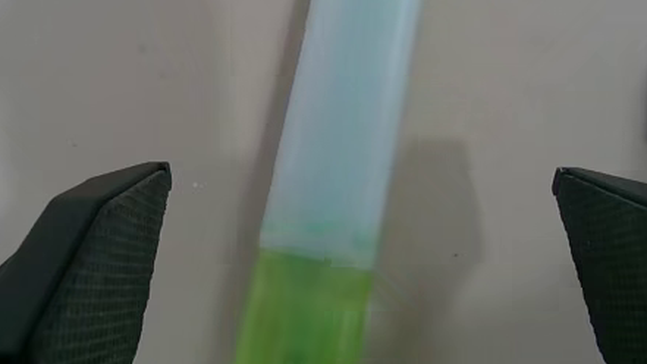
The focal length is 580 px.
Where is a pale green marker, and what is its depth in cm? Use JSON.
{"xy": [300, 345], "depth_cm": 11.2}
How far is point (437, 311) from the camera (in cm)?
11.5
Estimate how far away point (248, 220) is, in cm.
12.5
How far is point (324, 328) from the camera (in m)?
0.113
